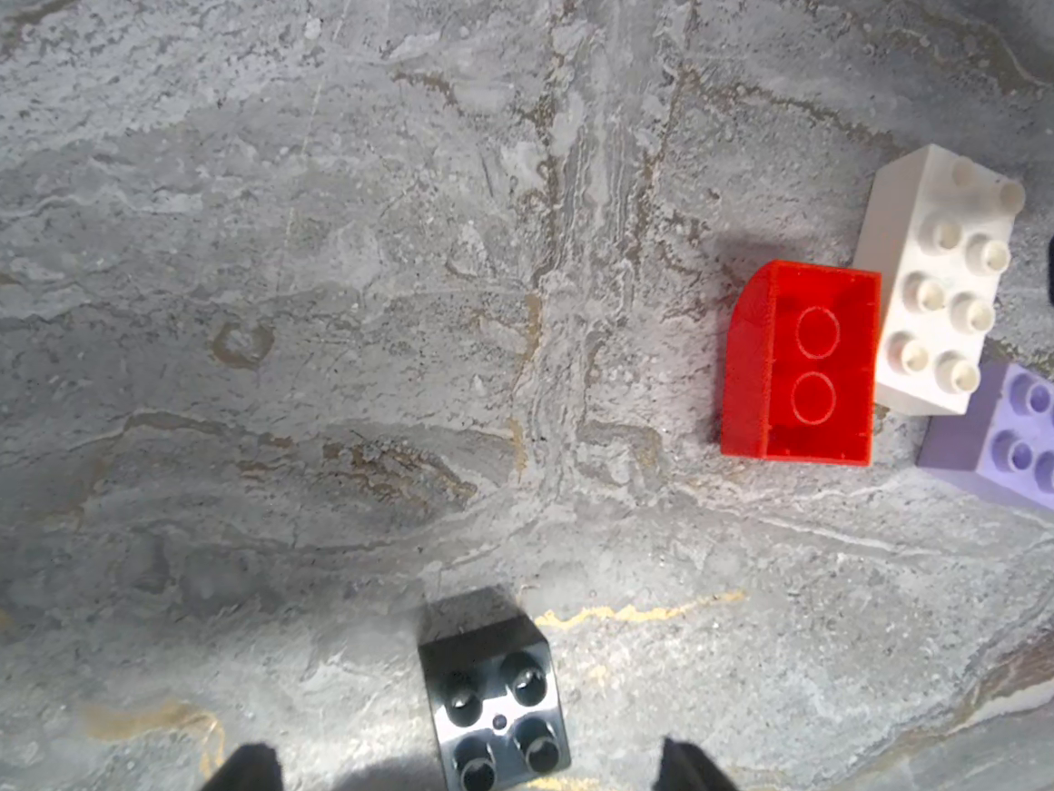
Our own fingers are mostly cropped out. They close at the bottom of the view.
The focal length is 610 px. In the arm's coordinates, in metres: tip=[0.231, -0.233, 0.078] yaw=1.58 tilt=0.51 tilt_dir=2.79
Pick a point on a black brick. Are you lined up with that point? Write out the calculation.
Black brick: at (497, 706)
Where the gripper would land: (425, 647)
Offset right in the image ≈ 0.017 m
Offset up in the image ≈ -0.011 m
Image right, in the arm's axes = (cos(yaw), sin(yaw)) = (cos(1.58), sin(1.58)) = (-0.009, 1.000)
Image up, in the arm's axes = (-sin(yaw), cos(yaw)) = (-1.000, -0.009)
Move = offset right * image right + offset up * image up = 0.017 * (-0.009, 1.000) + (-0.011) * (-1.000, -0.009) = (0.011, 0.017) m
Target = tip + move = (0.231, -0.233) + (0.011, 0.017) = (0.242, -0.216) m
Distance to move = sqrt(0.011^2 + 0.017^2) = 0.02025 m
Lined up (within 0.02 m)? 0.02025 >= 0.02, so no
